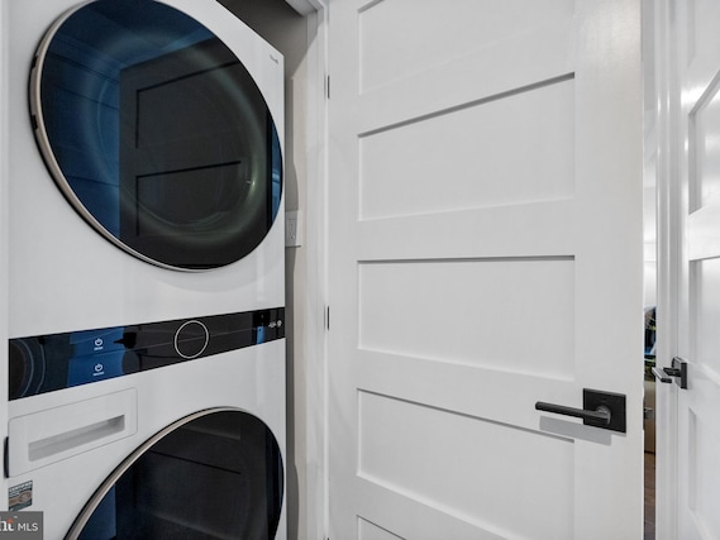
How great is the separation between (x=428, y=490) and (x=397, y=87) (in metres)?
1.17

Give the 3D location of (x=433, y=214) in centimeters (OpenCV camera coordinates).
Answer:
(20, -16, 113)

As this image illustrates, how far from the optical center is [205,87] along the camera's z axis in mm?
995

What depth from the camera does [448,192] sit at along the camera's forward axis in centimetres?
112

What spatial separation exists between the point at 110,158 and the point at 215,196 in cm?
27

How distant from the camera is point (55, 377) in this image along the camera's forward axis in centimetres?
69

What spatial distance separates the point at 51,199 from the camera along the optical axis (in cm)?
69

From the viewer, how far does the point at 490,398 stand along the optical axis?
104cm

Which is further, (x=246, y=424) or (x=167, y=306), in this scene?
(x=246, y=424)

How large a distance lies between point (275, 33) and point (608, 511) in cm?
175

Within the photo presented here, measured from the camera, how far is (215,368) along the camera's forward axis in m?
1.02

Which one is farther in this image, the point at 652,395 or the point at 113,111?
the point at 652,395

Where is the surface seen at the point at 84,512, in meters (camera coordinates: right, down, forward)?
(-0.49, 0.43, 0.73)

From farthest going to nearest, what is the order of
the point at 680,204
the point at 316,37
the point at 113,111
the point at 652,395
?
the point at 652,395
the point at 316,37
the point at 680,204
the point at 113,111

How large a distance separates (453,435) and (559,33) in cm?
103

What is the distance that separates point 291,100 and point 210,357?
949 mm

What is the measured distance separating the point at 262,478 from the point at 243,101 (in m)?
1.05

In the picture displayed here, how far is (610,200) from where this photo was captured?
87 centimetres

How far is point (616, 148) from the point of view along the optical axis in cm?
87

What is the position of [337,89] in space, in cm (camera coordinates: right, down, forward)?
(-8, -61, 137)

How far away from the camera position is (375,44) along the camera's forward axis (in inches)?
50.1

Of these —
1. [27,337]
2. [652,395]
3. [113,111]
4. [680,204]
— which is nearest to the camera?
[27,337]

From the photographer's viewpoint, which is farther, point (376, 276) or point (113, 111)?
point (376, 276)
